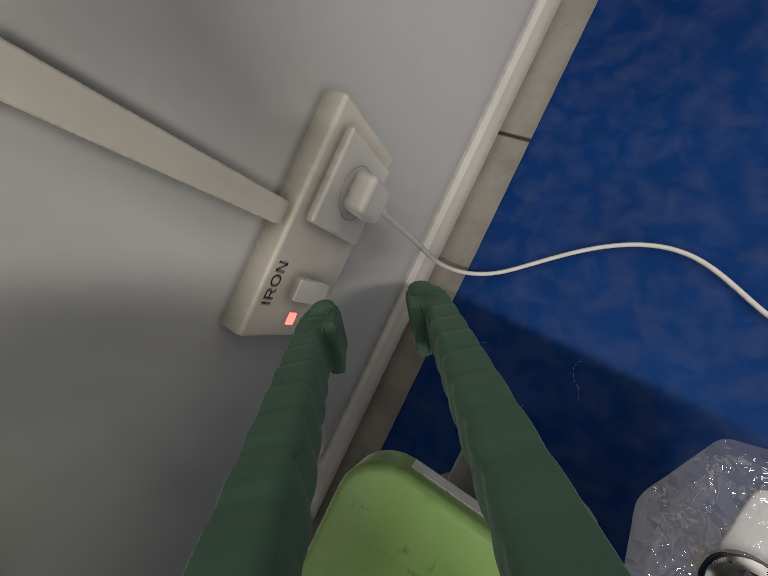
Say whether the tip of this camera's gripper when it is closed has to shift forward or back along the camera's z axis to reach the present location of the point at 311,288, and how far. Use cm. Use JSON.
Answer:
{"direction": "forward", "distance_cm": 7.6}

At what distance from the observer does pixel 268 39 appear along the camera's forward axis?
21.4cm

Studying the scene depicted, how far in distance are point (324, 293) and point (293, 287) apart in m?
0.036

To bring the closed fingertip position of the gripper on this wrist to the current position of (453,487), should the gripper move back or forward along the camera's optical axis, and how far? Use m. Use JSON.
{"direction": "back", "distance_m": 0.056}

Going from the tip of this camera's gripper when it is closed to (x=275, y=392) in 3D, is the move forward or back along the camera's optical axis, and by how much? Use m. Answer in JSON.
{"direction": "back", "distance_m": 0.100}

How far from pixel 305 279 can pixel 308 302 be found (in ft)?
0.082

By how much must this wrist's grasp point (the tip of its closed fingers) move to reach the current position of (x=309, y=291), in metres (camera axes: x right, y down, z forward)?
(-0.063, -0.019, 0.076)

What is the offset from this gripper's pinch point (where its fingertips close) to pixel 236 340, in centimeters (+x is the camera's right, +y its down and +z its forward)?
(-12.9, 2.5, 7.5)

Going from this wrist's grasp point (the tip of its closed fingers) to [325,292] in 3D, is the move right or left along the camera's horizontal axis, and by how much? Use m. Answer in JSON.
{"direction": "left", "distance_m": 0.051}

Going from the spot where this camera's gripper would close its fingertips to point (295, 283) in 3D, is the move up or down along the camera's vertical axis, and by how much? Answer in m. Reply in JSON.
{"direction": "up", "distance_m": 0.027}

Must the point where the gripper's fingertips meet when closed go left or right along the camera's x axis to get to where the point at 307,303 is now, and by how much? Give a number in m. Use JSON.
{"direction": "left", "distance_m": 0.066}

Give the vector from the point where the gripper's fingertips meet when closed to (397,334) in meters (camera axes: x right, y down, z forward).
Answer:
(0.033, 0.072, 0.455)

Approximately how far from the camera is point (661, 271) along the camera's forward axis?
565mm

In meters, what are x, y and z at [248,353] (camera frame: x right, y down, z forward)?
(-0.132, 0.064, 0.330)

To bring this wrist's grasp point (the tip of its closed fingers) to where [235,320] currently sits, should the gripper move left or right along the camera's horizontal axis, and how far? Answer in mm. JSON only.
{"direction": "left", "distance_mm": 114}

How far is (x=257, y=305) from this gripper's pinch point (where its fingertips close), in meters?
0.105

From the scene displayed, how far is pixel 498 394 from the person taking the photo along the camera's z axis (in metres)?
0.105

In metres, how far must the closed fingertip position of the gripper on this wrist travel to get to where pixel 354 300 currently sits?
0.252

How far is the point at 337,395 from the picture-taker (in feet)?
1.915

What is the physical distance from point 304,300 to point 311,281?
0.061ft
